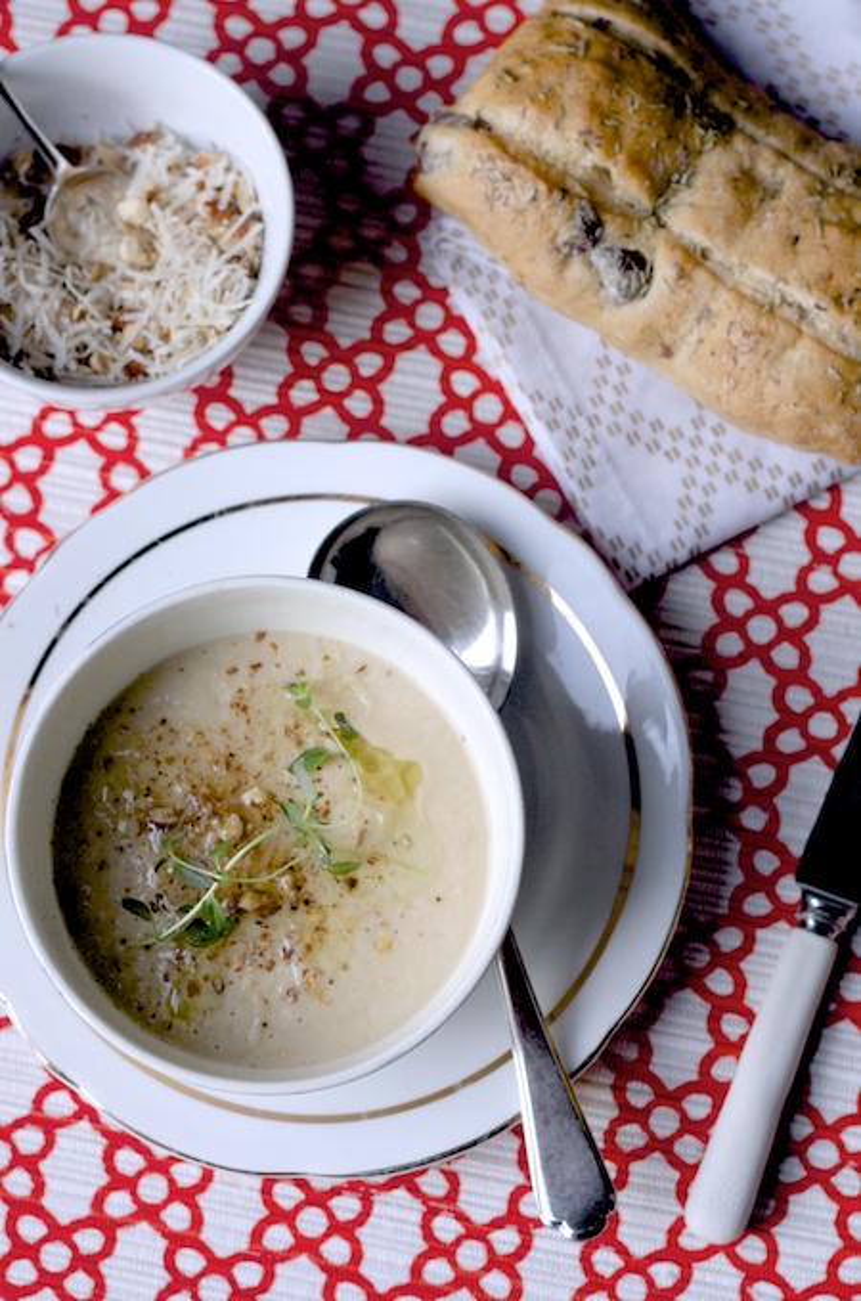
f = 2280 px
The picture puts the white knife handle at pixel <758, 1093> at a depth of 56.9 cm.
The depth of the small silver spoon at pixel <486, 645> is 55.6 cm.
From the look of it, the spoon handle at pixel <551, 1114> is 54.8 cm from the camera.
The depth at the point at <465, 569> is 55.8 cm.
